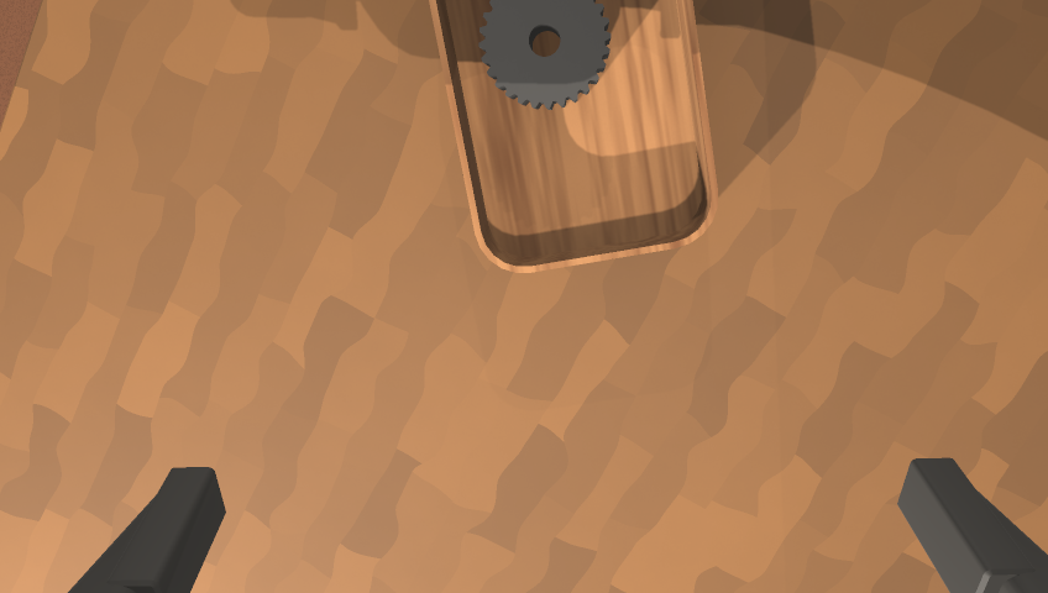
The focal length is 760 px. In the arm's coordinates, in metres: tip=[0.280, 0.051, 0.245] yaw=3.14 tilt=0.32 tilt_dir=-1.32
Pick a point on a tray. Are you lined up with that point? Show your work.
Tray: pixel (587, 150)
Where the gripper would land: (575, 255)
Offset right in the picture: about 0.005 m
Offset up in the picture: about 0.045 m
Picture right, in the arm's axes = (cos(yaw), sin(yaw)) = (cos(3.14), sin(3.14)) = (-1.000, 0.002)
Picture up, in the arm's axes = (-sin(yaw), cos(yaw)) = (-0.002, -1.000)
Move = offset right * picture right + offset up * picture up = 0.005 * (-1.000, 0.002) + 0.045 * (-0.002, -1.000) = (-0.005, -0.045) m
Goal = tip + move = (0.280, 0.051) + (-0.005, -0.045) = (0.275, 0.006) m
Length of the move = sqrt((-0.005)^2 + (-0.045)^2) = 0.045 m
Lined up (within 0.02 m)? 0.045 >= 0.02, so no
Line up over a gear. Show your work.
Gear: pixel (556, 69)
Where the gripper would land: (575, 255)
Offset right in the picture: about -0.007 m
Offset up in the picture: about 0.076 m
Picture right, in the arm's axes = (cos(yaw), sin(yaw)) = (cos(3.14), sin(3.14)) = (-1.000, 0.002)
Picture up, in the arm's axes = (-sin(yaw), cos(yaw)) = (-0.002, -1.000)
Move = offset right * picture right + offset up * picture up = -0.007 * (-1.000, 0.002) + 0.076 * (-0.002, -1.000) = (0.007, -0.076) m
Goal = tip + move = (0.280, 0.051) + (0.007, -0.076) = (0.287, -0.025) m
Length of the move = sqrt(0.007^2 + (-0.076)^2) = 0.076 m
Lined up already (within 0.02 m)? 0.076 >= 0.02, so no
